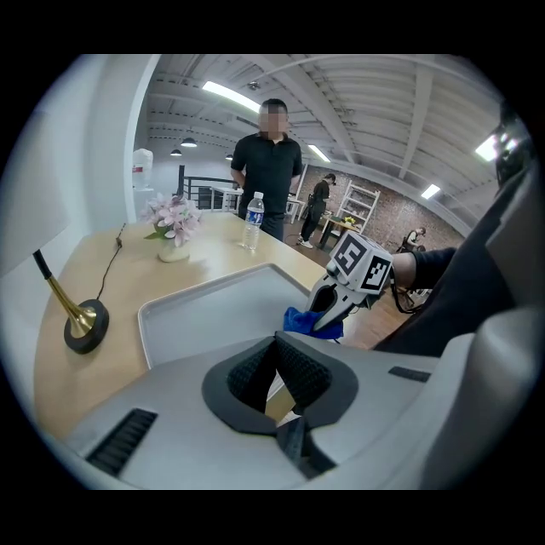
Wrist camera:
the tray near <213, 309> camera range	25.7 cm
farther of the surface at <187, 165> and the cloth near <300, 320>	the surface at <187, 165>
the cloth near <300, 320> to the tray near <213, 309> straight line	18.3 cm
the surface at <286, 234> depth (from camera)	316.3 cm
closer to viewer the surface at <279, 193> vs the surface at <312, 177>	the surface at <279, 193>
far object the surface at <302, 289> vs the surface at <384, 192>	the surface at <384, 192>
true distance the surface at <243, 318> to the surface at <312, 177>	568.4 cm
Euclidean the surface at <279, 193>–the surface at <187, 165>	566.9 cm
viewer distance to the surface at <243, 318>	26.2 cm
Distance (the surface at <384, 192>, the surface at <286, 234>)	359.4 cm
